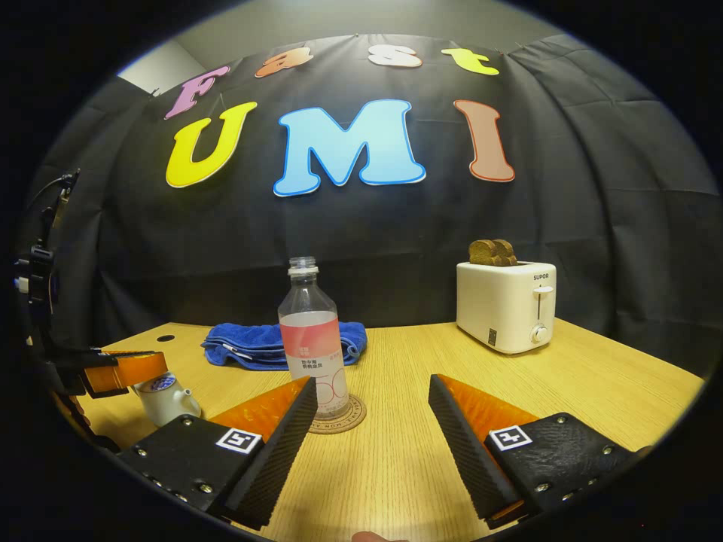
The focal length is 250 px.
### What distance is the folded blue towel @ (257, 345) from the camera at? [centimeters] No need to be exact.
35 centimeters

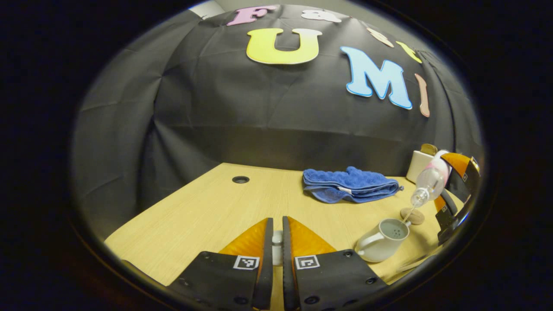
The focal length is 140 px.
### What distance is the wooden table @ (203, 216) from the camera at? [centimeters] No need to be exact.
23 centimeters

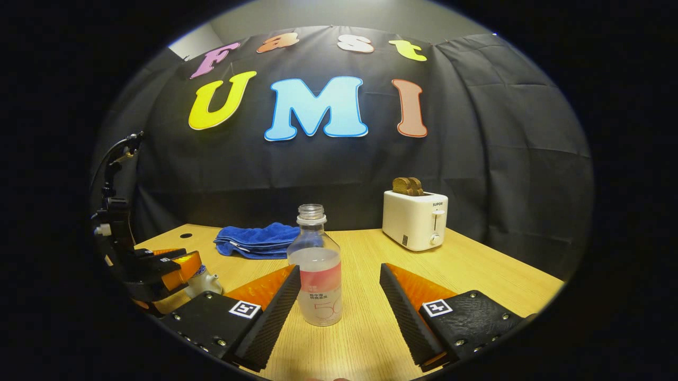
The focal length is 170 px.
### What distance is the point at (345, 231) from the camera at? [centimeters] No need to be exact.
57 centimeters

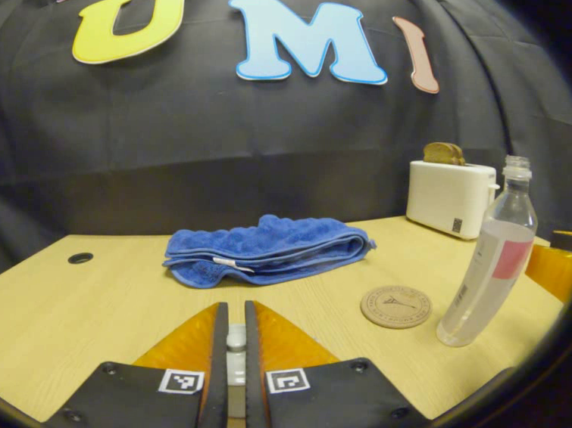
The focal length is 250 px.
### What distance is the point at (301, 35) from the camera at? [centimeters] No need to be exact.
44 centimeters

